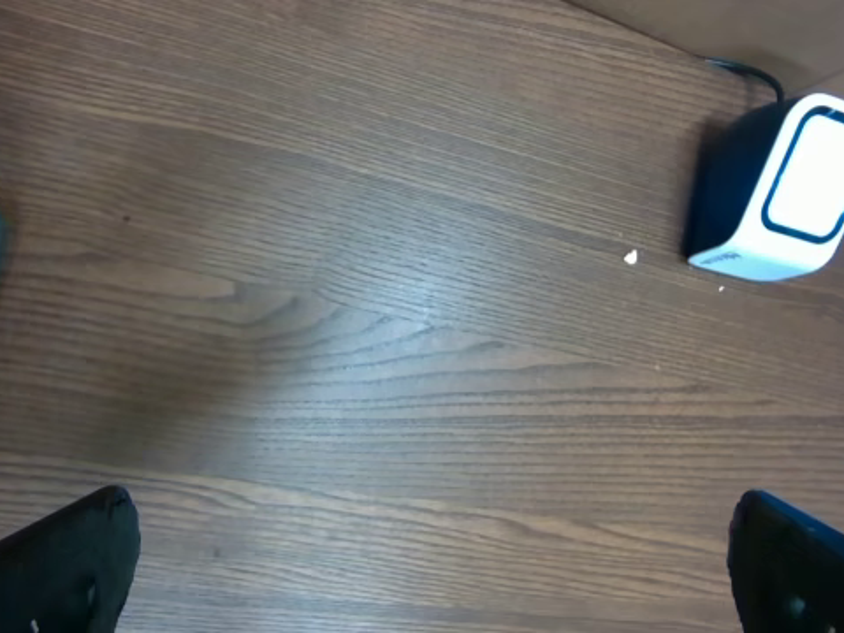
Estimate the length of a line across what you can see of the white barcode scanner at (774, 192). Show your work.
Physical span: about 13.6 cm
Opposite edges: (735, 275), (822, 95)
Span in pixels = sqrt((822 - 735)^2 + (275 - 95)^2) = 200 px
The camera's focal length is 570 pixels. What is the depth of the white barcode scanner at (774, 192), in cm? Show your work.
Depth = focal length * physical span / span in pixels = 570 * 13.6 / 200 = 38.8 cm
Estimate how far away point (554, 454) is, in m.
0.424
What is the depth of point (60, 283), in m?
0.331
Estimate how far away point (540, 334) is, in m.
0.418
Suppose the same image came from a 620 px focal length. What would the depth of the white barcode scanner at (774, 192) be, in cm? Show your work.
Depth = focal length * physical span / span in pixels = 620 * 13.6 / 200 = 42.2 cm
